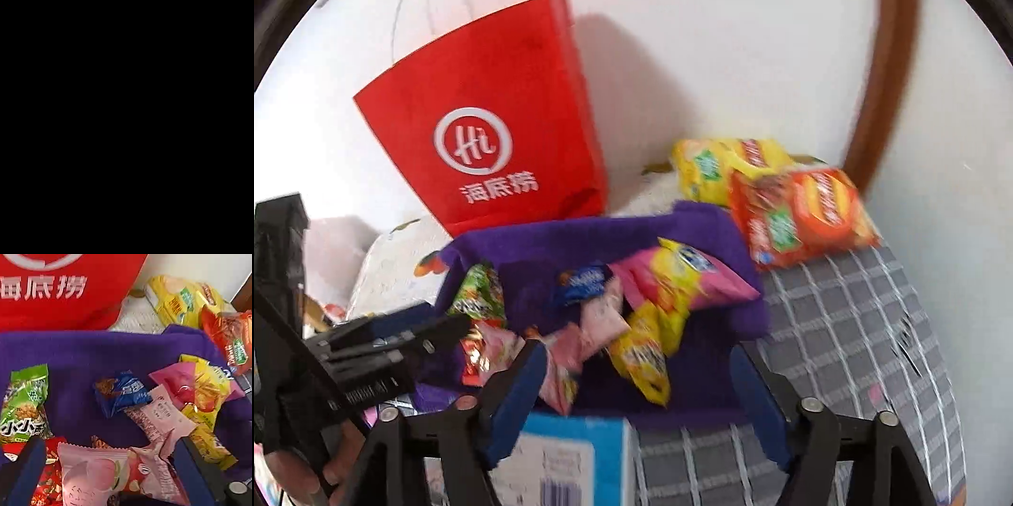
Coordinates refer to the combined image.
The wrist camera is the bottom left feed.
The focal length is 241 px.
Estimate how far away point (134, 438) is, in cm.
25.3
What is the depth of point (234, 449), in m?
0.27
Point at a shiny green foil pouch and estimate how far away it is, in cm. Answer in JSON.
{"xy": [23, 408], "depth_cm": 18.5}
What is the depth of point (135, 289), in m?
0.42
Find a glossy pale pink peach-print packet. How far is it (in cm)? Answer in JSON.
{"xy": [88, 487], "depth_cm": 17.6}
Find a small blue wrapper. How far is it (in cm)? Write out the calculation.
Location: (120, 392)
Edge pixels: (97, 401), (144, 384)
Apparent size = √((144 - 97)² + (401 - 384)²) = 50 px
Real size ≈ 5.5 cm
Depth = focal length · real size / apparent size = 241 · 5.5 / 50 = 26.5 cm
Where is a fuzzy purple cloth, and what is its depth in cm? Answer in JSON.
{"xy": [71, 358], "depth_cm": 27.2}
